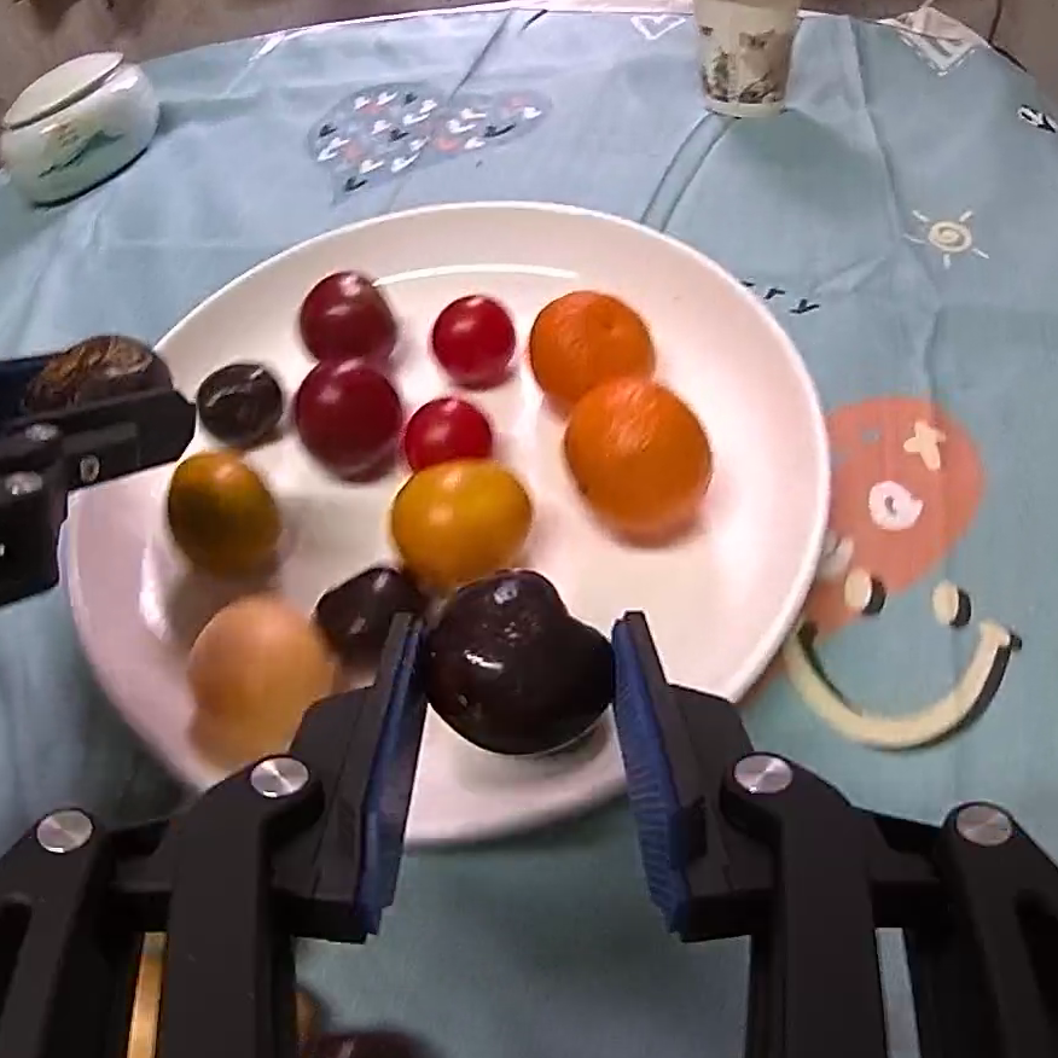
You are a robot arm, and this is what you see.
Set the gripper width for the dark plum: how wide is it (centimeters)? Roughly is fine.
3
